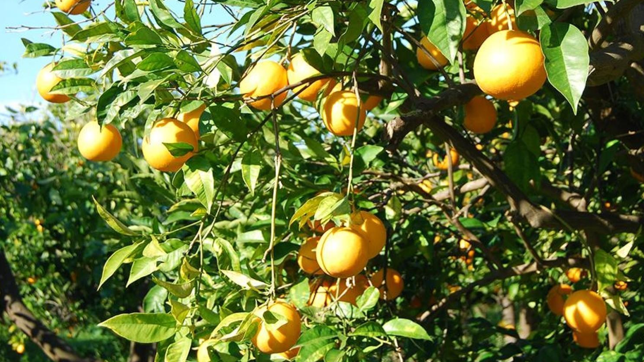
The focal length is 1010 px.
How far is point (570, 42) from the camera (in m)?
0.92
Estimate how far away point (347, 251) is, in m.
1.15
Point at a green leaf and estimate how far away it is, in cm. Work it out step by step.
Pixel: (565, 60)
Edges: (558, 23), (575, 112)
Size in pixels = √((575 − 558)² + (112 − 23)²) = 91 px
True size ≈ 8.2 cm
Depth = focal length × true size / size in pixels = 1010 × 8.2 / 91 = 91.0 cm
